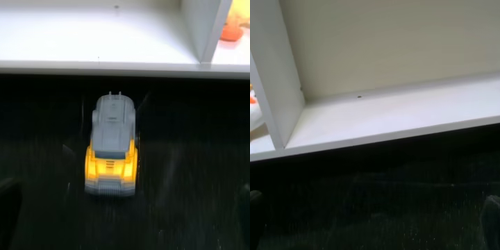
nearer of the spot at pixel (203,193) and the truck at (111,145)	the truck at (111,145)
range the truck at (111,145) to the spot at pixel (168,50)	6.3 inches
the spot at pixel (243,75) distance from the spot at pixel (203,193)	6.4 inches
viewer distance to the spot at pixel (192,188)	10.8 inches
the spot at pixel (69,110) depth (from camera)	14.1 inches
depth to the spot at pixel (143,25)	13.6 inches
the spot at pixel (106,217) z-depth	9.8 inches
